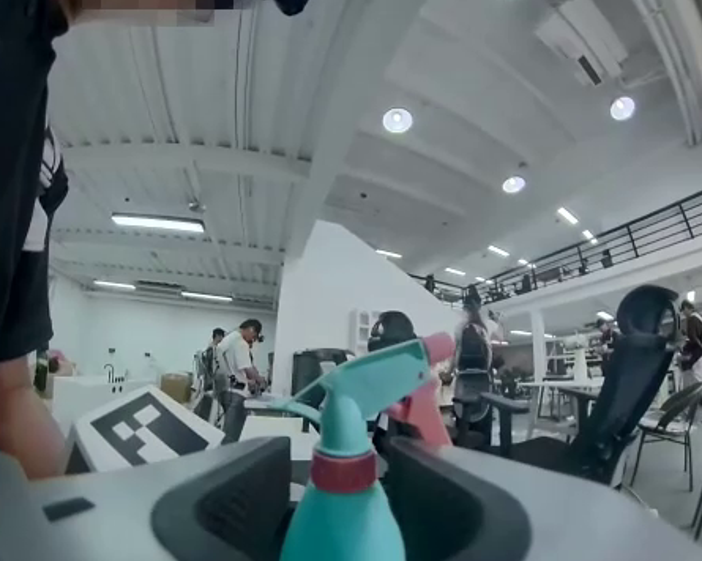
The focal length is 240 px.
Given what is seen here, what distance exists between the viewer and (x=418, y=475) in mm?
69

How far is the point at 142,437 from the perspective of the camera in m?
0.09

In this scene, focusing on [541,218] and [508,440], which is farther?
[541,218]

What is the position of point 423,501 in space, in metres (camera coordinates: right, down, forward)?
(0.028, 0.079, 0.063)

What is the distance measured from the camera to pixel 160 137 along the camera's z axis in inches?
66.26

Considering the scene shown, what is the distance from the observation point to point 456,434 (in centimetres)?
108.1

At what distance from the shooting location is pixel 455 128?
11.394ft

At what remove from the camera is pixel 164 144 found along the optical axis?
5.721 feet

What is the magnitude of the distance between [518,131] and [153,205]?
546.7 cm

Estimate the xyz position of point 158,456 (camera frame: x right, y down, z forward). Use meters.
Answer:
(-0.106, 0.093, 0.085)

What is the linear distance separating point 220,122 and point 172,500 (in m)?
2.38

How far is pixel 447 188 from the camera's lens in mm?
4493

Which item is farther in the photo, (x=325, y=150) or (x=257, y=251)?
(x=257, y=251)

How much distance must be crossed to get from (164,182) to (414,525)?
124.83 inches

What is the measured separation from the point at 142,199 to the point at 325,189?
90.66 inches

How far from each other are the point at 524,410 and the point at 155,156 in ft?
10.00

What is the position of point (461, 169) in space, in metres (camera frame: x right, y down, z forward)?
(2.018, -2.086, 4.128)

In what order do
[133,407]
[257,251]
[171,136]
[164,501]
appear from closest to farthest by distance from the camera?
1. [164,501]
2. [133,407]
3. [171,136]
4. [257,251]

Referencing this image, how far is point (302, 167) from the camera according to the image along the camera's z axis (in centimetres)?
211.4

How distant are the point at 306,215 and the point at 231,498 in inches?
101.31

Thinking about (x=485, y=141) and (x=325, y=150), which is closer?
(x=325, y=150)

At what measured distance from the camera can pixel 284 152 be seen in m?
2.02

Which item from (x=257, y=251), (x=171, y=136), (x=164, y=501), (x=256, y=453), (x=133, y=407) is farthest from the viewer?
(x=257, y=251)
